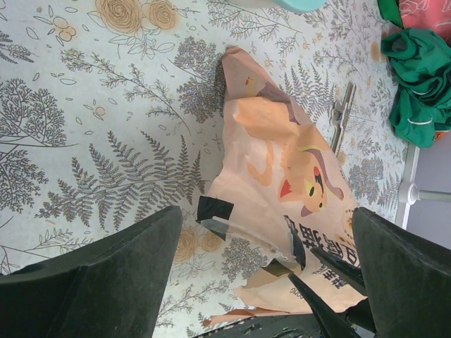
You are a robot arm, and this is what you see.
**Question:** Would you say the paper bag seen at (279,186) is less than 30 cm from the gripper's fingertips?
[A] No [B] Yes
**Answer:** B

